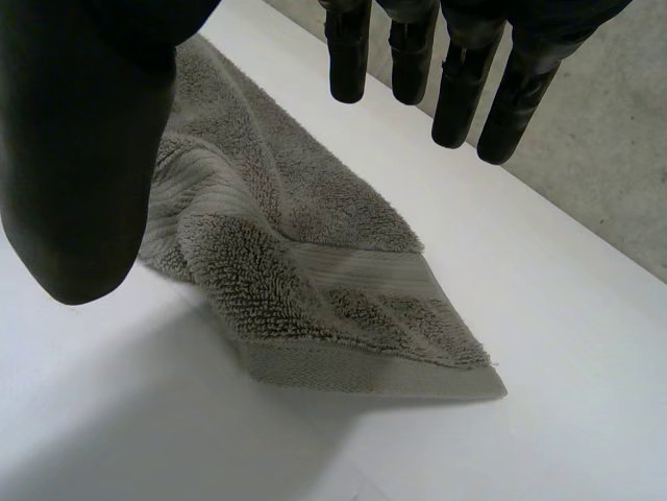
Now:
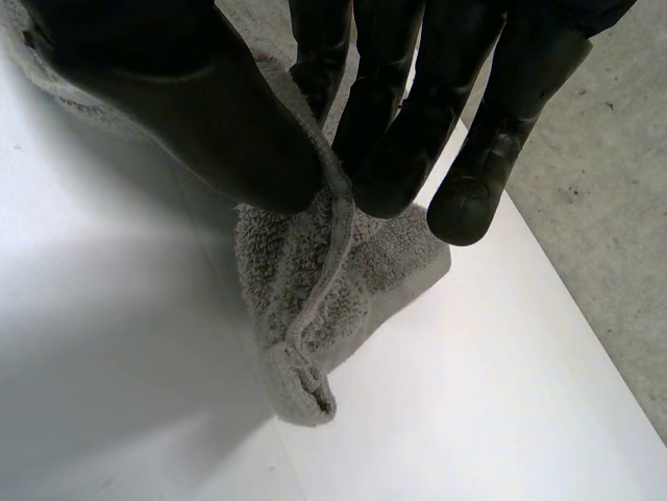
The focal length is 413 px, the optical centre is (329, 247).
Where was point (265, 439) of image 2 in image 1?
[333, 472]
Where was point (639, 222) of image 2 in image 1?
[586, 110]
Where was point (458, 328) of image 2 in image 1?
[470, 274]
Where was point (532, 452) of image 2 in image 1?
[592, 364]
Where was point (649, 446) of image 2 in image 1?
out of view
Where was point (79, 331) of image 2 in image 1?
[74, 446]
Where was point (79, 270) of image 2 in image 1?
[49, 377]
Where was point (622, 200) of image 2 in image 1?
[563, 96]
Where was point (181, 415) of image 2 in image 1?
[232, 488]
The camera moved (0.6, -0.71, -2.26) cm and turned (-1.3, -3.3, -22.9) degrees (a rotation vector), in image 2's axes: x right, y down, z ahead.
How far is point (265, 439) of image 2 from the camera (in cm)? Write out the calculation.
Match in image 1: (333, 472)
Lens distortion: small
Without the rotation = (333, 472) rotated by (1.3, 3.3, 22.9) degrees = (271, 448)
Parallax in y = 448 − 439 = 9 px, too small to triangulate
Depth ≈ 17.7 cm
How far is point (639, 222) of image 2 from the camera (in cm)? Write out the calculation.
Match in image 1: (586, 110)
Lens distortion: small
Without the rotation = (586, 110) rotated by (1.3, 3.3, 22.9) degrees = (658, 215)
Parallax in x = 658 − 639 = 19 px
Pixels from centre = 658 − 329 = 329 px
Depth = (focal length × move right − pixels from centre × move ahead) ÷ parallax = (413 × 0.6 − 329 × (-2.26)) ÷ 19 = (247.8 − (-743.54)) ÷ 19 = 991.34 ÷ 19 = 52.2 cm
